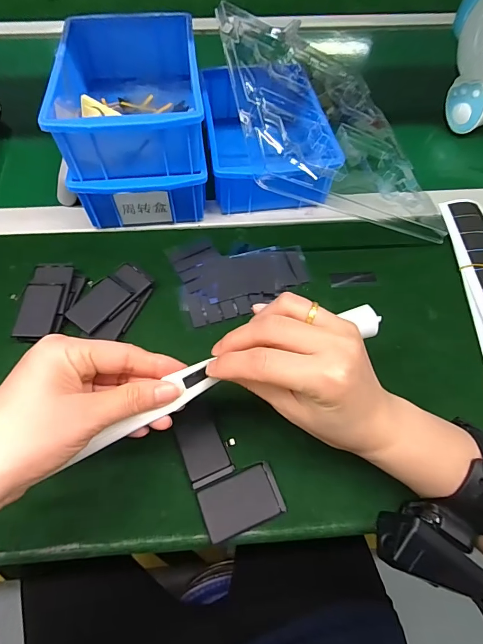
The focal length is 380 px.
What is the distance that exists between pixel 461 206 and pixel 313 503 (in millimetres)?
375

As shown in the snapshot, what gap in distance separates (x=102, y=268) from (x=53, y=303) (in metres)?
0.062

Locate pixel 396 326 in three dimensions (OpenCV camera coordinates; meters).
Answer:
(0.147, 0.004, 0.361)

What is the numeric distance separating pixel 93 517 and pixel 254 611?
1.038 feet

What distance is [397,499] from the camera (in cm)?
28.1

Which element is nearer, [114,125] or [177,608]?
[114,125]

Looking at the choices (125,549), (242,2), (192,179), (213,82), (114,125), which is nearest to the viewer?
(125,549)

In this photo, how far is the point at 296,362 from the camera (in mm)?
207

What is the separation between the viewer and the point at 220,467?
0.951ft

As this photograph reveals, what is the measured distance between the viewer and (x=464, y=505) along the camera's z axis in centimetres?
23.4

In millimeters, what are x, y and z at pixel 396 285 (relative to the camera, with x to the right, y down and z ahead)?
(159, -38, 387)

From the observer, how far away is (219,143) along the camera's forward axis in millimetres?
425

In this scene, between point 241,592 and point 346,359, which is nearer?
point 346,359

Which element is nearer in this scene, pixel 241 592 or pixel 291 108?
pixel 291 108

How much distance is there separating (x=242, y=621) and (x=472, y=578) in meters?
0.335

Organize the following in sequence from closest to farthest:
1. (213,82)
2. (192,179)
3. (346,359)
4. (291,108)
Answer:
1. (346,359)
2. (192,179)
3. (291,108)
4. (213,82)

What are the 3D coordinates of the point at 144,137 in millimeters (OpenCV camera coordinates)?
(-84, -161, 323)

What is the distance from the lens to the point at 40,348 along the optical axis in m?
0.206

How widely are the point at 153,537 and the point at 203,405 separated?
0.323 ft

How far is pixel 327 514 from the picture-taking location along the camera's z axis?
0.919 feet

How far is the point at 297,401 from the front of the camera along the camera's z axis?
22.9 cm

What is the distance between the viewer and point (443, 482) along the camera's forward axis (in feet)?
0.774

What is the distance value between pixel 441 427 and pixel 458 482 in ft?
0.111
